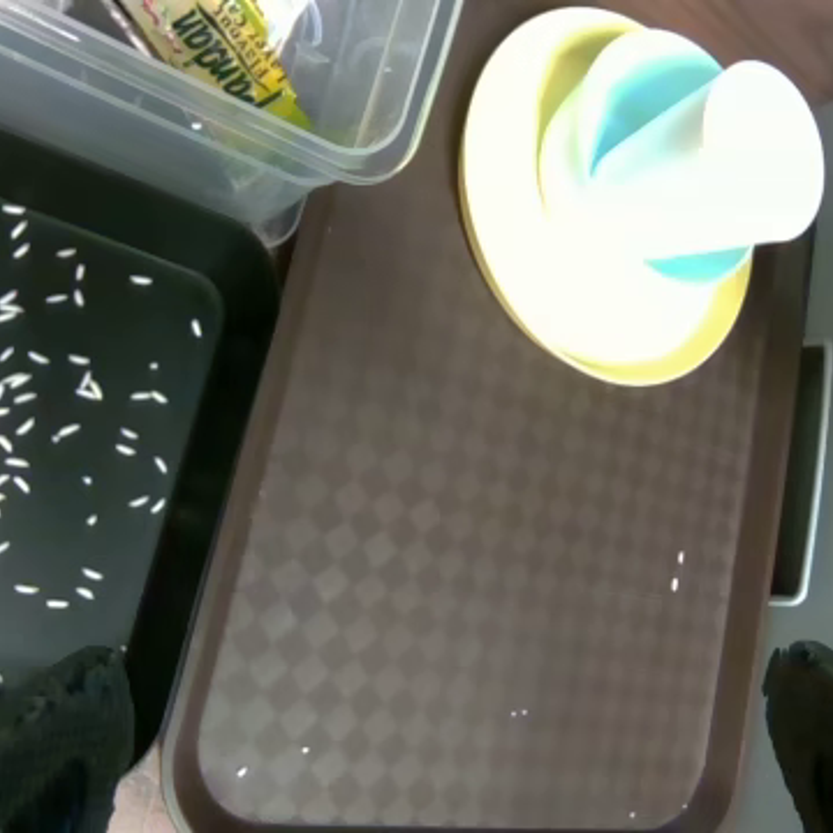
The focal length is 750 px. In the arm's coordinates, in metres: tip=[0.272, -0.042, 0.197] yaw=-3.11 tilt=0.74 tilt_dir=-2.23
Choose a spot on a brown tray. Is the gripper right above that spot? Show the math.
Brown tray: at (456, 669)
Spot straight below the gripper: (155, 553)
Gap right in the picture ≈ 0.128 m
Gap up in the picture ≈ -0.055 m
Picture right, in the arm's axes = (cos(yaw), sin(yaw)) = (cos(-3.11), sin(-3.11)) = (-1.000, -0.032)
Picture up, in the arm's axes = (-sin(yaw), cos(yaw)) = (0.032, -1.000)
Move = gap right · picture right + gap up · picture up = 0.128 · (-1.000, -0.032) + (-0.055) · (0.032, -1.000) = (-0.130, 0.051) m
New position = tip + move = (0.272, -0.042) + (-0.130, 0.051) = (0.142, 0.009) m
Distance to move = √((-0.130)² + 0.051²) = 0.140 m
Lined up (within 0.02 m)? 0.140 ≥ 0.02, so no
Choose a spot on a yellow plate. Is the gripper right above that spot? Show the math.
Yellow plate: at (540, 61)
Spot straight below the gripper: (155, 553)
Gap right in the picture ≈ 0.161 m
Gap up in the picture ≈ 0.228 m
Picture right, in the arm's axes = (cos(yaw), sin(yaw)) = (cos(-3.11), sin(-3.11)) = (-1.000, -0.032)
Picture up, in the arm's axes = (-sin(yaw), cos(yaw)) = (0.032, -1.000)
Move = gap right · picture right + gap up · picture up = 0.161 · (-1.000, -0.032) + 0.228 · (0.032, -1.000) = (-0.154, -0.233) m
New position = tip + move = (0.272, -0.042) + (-0.154, -0.233) = (0.118, -0.275) m
Distance to move = √((-0.154)² + (-0.233)²) = 0.279 m
Lined up (within 0.02 m)? 0.279 ≥ 0.02, so no
